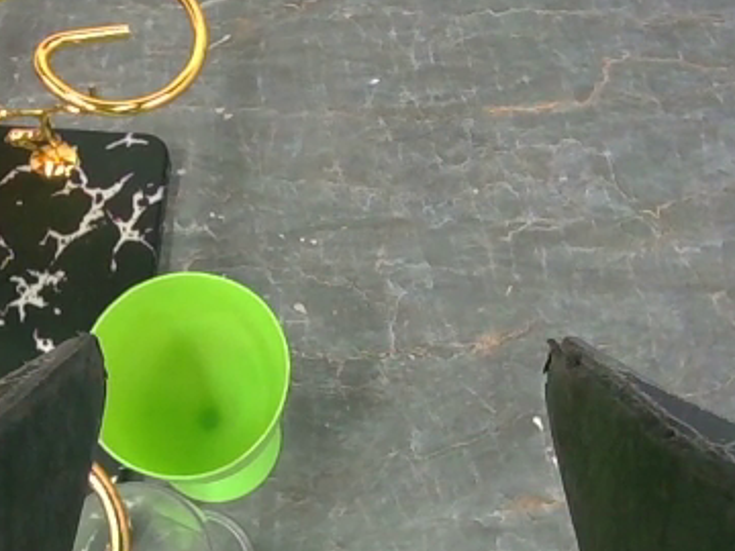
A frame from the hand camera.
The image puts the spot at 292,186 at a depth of fifty-three centimetres.
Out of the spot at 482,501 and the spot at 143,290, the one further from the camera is the spot at 482,501.
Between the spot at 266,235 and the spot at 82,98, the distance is twenty-nine centimetres.
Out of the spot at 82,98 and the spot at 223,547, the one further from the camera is the spot at 223,547.
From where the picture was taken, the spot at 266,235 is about fifty-one centimetres away.
